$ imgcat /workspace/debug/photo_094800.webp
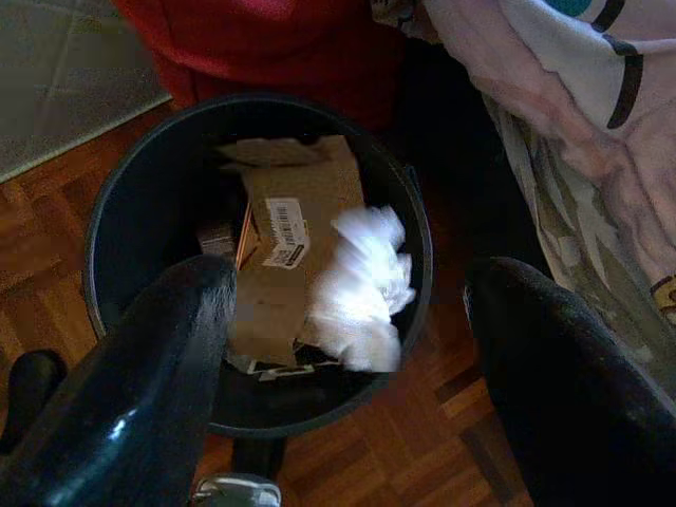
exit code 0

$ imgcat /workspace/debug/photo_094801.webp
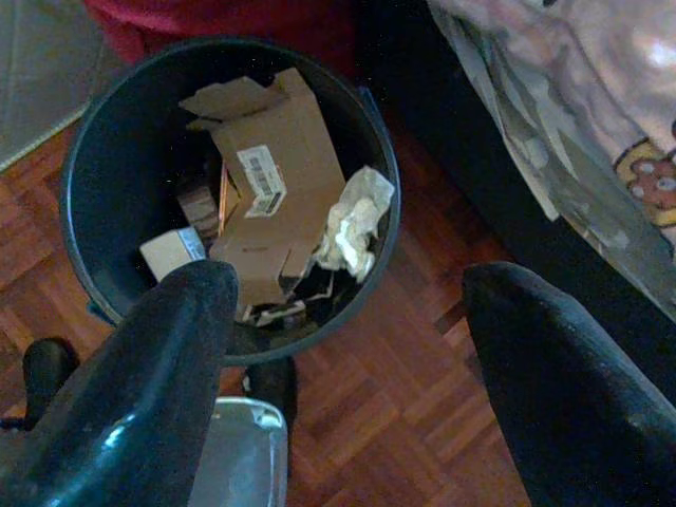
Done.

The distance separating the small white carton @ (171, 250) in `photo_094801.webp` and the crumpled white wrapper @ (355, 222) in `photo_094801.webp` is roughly 19.3 centimeters.
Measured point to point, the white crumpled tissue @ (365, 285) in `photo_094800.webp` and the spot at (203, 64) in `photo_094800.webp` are 25.3 centimeters apart.
